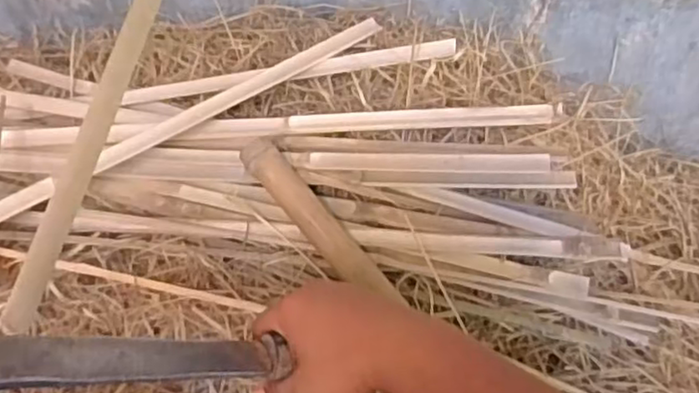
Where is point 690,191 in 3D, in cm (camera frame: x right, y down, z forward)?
(49.9, -0.8, 95.1)

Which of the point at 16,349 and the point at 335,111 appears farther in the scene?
the point at 335,111

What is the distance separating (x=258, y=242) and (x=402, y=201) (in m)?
0.191

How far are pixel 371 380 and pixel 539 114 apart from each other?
51.9 centimetres

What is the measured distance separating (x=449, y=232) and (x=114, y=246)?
42.1cm

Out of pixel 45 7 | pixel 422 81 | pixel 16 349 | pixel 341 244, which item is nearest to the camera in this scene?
pixel 16 349

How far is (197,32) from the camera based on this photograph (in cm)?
94.2

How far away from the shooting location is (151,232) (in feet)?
2.792

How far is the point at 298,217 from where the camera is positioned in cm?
78.7

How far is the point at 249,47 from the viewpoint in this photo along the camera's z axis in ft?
3.026

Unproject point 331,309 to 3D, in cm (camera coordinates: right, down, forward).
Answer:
(-1.1, 7.5, 44.2)

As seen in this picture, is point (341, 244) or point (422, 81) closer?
point (341, 244)

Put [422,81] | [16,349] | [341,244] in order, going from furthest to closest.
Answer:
[422,81] > [341,244] > [16,349]

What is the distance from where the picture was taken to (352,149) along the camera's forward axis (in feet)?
2.775

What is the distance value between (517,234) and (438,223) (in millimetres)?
98

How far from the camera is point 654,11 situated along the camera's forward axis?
32.36 inches

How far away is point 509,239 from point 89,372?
0.528 m

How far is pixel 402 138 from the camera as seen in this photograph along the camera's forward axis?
87.1 cm

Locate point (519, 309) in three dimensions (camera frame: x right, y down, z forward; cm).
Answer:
(22.3, 14.7, 86.7)

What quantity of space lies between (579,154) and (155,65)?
62.7cm

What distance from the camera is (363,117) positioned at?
34.19 inches

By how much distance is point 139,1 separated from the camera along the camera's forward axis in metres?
0.470

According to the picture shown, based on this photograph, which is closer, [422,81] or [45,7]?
[422,81]
